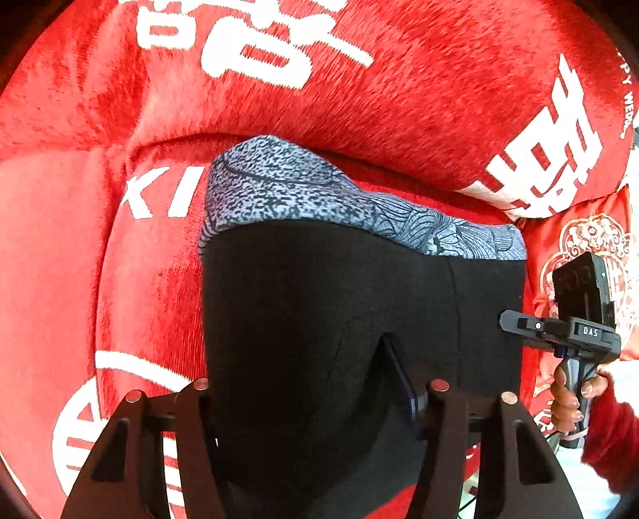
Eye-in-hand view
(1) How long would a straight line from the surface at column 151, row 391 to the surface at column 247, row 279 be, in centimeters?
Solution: 10.6 cm.
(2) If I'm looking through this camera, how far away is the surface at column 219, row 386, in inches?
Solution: 3.0 in.
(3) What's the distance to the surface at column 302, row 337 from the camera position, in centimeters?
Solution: 8.9 cm.
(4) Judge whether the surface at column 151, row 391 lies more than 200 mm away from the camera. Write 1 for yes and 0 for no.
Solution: 0
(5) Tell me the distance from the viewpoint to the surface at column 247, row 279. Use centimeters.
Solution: 8.9 cm.
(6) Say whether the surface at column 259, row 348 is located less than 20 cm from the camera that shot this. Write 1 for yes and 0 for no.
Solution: 1
